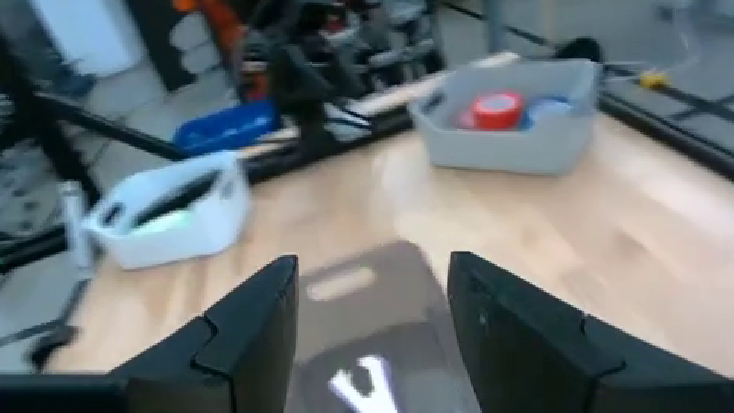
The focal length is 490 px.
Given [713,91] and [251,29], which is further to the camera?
[713,91]

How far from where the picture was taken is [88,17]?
4.372 m

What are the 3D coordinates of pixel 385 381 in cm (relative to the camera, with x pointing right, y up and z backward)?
(1.3, -13.5, -38.4)

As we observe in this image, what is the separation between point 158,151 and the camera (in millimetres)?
704

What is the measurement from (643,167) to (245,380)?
566mm

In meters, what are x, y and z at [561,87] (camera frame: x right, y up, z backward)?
(0.240, 0.148, -0.624)

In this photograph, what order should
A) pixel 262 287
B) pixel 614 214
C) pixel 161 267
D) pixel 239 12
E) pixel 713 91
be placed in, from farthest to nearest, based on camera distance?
1. pixel 713 91
2. pixel 161 267
3. pixel 239 12
4. pixel 614 214
5. pixel 262 287

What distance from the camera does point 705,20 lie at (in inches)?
119.25

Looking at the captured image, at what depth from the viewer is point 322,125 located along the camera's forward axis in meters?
0.740

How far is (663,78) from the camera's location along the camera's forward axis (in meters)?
2.584

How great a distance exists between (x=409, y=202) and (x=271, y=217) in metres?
0.193

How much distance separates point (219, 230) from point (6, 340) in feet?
7.397

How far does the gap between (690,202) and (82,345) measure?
0.646 meters

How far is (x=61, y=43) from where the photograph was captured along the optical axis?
441.6 centimetres

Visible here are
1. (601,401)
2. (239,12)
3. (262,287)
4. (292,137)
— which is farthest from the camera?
(292,137)

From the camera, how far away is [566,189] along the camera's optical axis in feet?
1.779

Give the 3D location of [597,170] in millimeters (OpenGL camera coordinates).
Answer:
(249, 39, -552)

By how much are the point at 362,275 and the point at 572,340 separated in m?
0.338

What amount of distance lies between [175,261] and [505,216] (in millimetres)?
417

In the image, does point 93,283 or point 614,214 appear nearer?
point 614,214

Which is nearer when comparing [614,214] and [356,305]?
[356,305]

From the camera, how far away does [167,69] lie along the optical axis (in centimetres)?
431.8

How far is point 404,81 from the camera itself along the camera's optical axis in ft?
8.263
